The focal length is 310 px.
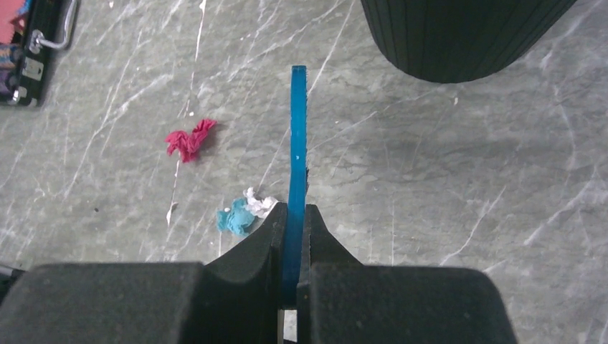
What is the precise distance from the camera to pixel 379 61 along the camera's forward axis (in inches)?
14.08

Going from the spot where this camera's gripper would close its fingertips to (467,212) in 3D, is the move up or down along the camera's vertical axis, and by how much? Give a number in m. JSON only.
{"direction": "down", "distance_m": 0.023}

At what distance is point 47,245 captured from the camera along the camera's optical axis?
1.528 feet

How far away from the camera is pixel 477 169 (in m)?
0.314

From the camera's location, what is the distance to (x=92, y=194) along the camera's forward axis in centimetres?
45.3

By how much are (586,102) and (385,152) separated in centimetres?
19.3

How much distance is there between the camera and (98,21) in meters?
0.499

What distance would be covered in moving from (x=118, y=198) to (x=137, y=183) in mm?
38

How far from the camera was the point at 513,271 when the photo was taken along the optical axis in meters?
0.293

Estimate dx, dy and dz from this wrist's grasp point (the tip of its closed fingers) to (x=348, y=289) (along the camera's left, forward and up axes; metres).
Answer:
(-0.010, -0.116, 0.006)

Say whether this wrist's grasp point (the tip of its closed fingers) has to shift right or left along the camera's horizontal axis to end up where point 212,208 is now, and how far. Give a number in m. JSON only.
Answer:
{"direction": "left", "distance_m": 0.117}

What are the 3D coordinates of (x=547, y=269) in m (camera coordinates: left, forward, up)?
(-0.221, 0.286, -0.092)

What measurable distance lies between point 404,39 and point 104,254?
0.467 m

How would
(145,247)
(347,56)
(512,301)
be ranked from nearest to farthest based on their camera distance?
(512,301)
(347,56)
(145,247)

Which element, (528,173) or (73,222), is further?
(73,222)

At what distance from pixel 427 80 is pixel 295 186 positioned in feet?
0.833

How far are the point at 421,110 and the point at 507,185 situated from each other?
0.113 metres

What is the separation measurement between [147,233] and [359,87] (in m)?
0.335

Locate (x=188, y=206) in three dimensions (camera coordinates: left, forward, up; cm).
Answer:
(15.7, 40.4, -4.7)

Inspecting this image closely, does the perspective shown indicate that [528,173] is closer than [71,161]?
Yes

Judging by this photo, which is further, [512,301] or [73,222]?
[73,222]

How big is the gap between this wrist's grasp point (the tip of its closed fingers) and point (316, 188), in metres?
0.210

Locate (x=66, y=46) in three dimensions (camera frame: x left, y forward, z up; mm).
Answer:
(405, 512, 207)

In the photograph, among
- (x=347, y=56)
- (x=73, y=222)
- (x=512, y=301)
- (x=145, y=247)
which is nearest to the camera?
(x=512, y=301)

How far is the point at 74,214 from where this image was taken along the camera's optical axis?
459 millimetres

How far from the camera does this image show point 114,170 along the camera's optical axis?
0.448 m

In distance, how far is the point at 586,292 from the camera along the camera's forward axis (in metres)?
0.276
